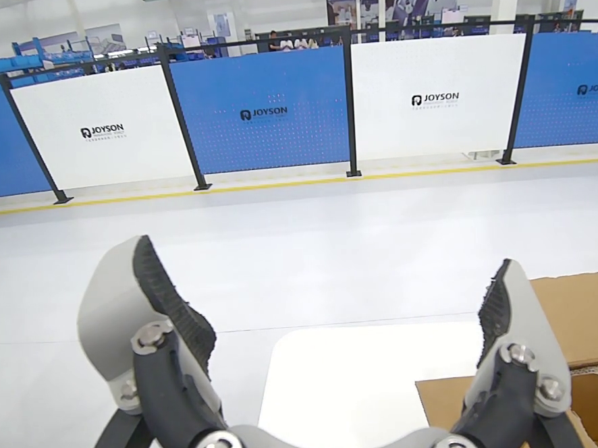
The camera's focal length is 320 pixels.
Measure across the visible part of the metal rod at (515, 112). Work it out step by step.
True span: about 116.7 cm
Edges: (505, 164), (535, 19)
Span in pixels = sqrt((535 - 505)^2 + (164 - 19)^2) = 148 px
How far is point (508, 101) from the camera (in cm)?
271.2
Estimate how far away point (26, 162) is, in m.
2.796
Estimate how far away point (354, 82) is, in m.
2.602
